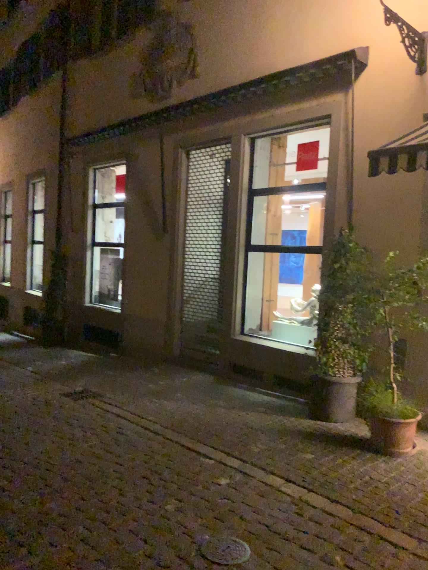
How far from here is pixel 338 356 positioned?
4.38 metres

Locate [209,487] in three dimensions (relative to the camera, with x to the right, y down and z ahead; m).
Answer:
(-0.03, 1.62, 3.69)

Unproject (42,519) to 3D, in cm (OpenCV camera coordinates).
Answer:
(-111, 156, 310)

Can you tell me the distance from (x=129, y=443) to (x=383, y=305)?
2721 mm

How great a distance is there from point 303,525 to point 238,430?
5.61 feet

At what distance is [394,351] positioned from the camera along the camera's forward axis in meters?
4.53

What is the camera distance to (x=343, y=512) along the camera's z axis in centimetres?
338

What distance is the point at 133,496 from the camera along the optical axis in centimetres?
349

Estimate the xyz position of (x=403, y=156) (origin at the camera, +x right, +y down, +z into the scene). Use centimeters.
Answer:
(157, -102, 394)

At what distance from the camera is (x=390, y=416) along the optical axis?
13.8 ft

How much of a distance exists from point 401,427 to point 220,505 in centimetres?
187

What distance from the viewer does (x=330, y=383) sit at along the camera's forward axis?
467cm

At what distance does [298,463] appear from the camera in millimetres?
4164

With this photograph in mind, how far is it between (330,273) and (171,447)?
225 centimetres

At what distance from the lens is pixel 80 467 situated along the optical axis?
393 centimetres

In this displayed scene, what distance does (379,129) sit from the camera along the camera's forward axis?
419 centimetres
